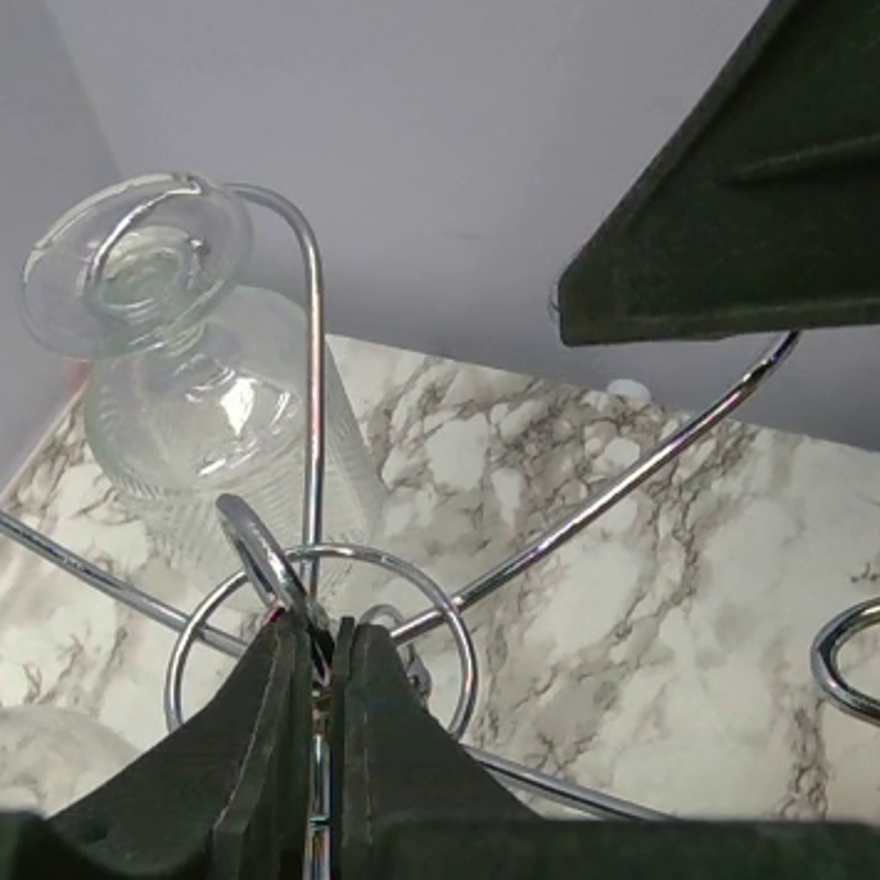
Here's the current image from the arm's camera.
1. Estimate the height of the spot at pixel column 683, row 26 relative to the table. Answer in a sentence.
Its height is 21.8cm.
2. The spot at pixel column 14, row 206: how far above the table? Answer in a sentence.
It's 12.7cm up.
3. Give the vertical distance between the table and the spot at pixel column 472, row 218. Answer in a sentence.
Its height is 8.7cm.
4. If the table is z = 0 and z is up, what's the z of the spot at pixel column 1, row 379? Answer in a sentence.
It's 5.0cm up.
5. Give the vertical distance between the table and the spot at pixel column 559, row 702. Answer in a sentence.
Its height is 0.0cm.
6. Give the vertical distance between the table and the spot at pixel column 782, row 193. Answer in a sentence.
It's 38.2cm up.
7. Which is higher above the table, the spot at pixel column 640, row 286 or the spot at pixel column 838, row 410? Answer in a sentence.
The spot at pixel column 640, row 286 is higher.
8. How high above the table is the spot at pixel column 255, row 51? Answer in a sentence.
Its height is 18.3cm.
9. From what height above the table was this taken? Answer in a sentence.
The camera is at 48.3cm.
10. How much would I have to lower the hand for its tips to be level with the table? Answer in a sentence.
The tips are 35.1cm up.
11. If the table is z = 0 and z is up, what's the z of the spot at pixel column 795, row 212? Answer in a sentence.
It's 38.0cm up.
